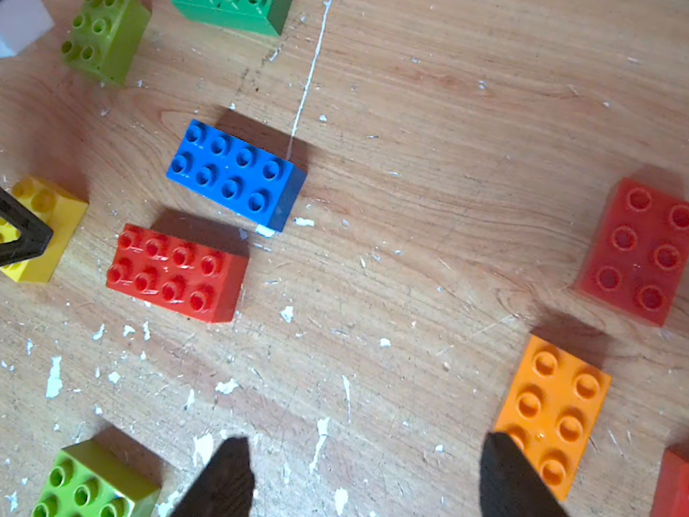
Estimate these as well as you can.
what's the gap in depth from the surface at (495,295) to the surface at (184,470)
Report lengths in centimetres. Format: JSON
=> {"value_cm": 3.4}
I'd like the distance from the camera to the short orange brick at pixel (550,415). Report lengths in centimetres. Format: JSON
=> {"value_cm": 19.2}
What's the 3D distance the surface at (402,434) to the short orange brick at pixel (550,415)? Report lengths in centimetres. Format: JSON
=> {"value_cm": 6.6}
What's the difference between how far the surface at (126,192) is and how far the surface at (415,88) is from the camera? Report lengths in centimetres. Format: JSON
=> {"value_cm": 4.2}
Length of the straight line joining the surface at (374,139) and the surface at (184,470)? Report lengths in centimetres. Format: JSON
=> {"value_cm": 17.8}
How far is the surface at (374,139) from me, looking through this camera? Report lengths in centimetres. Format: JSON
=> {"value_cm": 24.3}
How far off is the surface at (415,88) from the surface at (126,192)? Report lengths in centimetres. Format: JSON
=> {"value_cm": 17.2}
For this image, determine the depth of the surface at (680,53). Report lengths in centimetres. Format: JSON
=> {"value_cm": 20.6}
